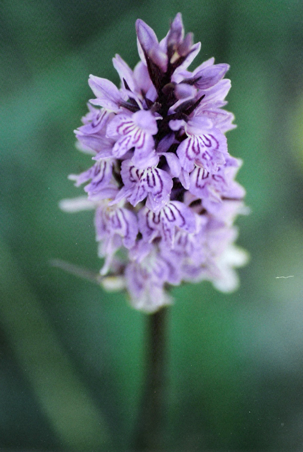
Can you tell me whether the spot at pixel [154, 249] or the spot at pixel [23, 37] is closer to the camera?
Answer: It's the spot at pixel [154, 249].
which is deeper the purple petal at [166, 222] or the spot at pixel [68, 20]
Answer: Probably the spot at pixel [68, 20].
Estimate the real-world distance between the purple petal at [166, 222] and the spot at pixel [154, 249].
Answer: roughly 0.5 in
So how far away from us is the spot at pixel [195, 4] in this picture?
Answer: 7.2 in, roughly.
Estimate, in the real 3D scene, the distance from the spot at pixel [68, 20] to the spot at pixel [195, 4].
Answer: Looks like 1.4 in.
